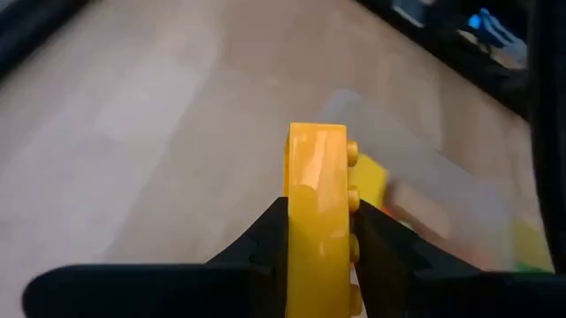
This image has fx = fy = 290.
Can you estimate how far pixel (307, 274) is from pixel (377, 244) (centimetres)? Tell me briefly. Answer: Close to 2.2 centimeters.
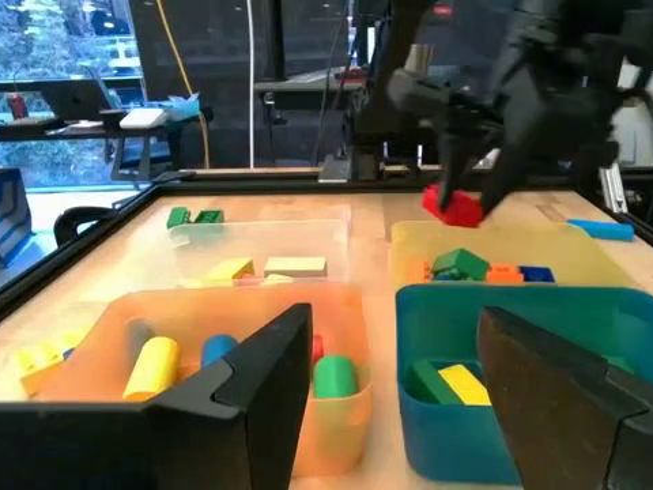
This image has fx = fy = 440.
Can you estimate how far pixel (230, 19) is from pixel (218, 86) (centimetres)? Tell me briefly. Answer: Close to 44.1 centimeters.
